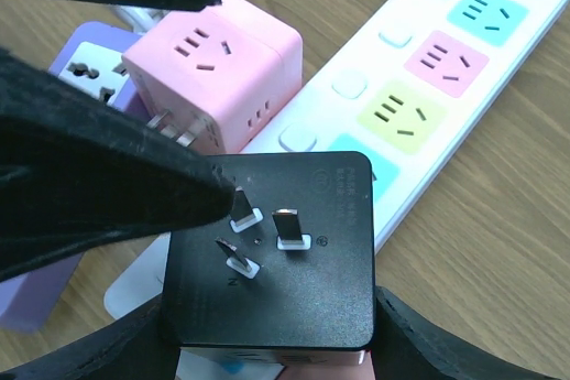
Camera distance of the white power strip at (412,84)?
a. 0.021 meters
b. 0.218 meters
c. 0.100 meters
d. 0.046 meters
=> b
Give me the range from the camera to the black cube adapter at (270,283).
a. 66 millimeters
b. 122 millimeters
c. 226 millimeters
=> b
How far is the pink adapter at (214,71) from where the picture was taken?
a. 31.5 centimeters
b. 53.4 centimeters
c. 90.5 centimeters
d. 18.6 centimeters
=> d
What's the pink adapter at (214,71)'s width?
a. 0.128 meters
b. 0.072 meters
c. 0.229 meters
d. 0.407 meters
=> b
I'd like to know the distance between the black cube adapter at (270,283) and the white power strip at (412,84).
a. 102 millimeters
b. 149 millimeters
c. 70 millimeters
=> b
